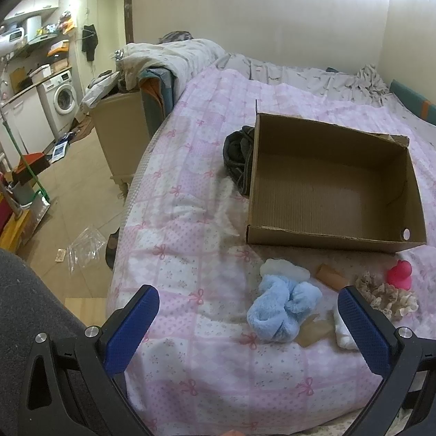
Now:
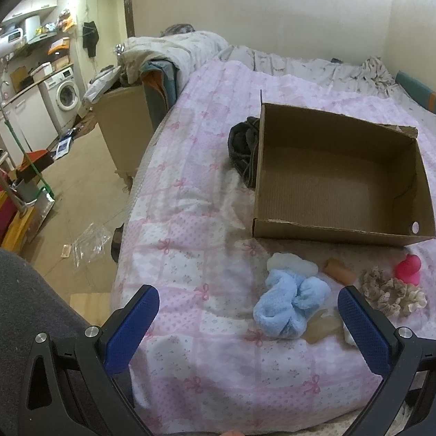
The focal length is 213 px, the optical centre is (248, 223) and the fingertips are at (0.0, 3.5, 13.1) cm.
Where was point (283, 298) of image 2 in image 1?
[276, 302]
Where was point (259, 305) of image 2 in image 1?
[252, 309]
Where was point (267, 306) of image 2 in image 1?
[260, 309]
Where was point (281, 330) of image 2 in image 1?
[275, 333]
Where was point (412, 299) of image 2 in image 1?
[403, 304]
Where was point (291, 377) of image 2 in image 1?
[285, 379]
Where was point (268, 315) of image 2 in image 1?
[261, 318]
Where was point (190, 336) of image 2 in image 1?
[185, 339]
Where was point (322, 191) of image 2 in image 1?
[315, 199]
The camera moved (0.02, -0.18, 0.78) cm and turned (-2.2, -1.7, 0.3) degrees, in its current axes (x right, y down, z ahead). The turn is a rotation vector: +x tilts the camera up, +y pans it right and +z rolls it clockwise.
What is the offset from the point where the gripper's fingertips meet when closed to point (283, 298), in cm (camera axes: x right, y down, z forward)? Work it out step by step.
In image 1: (276, 302)
Lens distortion: small
Corrected for the turn = (276, 302) rotated by (2.2, 1.7, -0.3) degrees = (282, 293)
Disparity in y = 293 - 298 = -5 px, too small to triangulate
Estimated depth ≈ 20.3 cm
Right of the camera ≈ 3.5 cm
Down from the camera ≈ 7.5 cm
From the fingertips = (right, down, depth) - fingertips = (3.5, 7.5, 20.3) - (0.0, 3.5, 13.1) = (3.5, 4.0, 7.2) cm
Would closing now pinch that exact spot? no
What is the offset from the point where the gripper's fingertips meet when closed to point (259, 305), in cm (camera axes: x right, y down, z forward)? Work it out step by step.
In image 1: (252, 309)
Lens distortion: small
Corrected for the turn = (252, 309) rotated by (2.2, 1.7, -0.3) degrees = (259, 300)
Disparity in y = 300 - 305 = -5 px, too small to triangulate
Estimated depth ≈ 20.3 cm
Right of the camera ≈ 1.1 cm
Down from the camera ≈ 8.2 cm
From the fingertips = (right, down, depth) - fingertips = (1.1, 8.2, 20.3) - (0.0, 3.5, 13.1) = (1.1, 4.7, 7.2) cm
Would closing now pinch that exact spot? no
